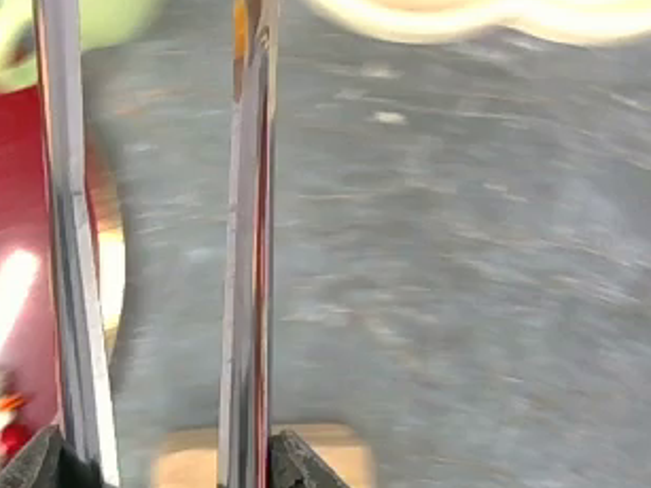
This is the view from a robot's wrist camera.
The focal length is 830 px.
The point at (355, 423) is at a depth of 43 centimetres.
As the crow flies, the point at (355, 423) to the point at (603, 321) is 14 centimetres.
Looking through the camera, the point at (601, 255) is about 45 centimetres away.
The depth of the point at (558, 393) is 44 centimetres.
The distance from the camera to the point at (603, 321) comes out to 45 centimetres.
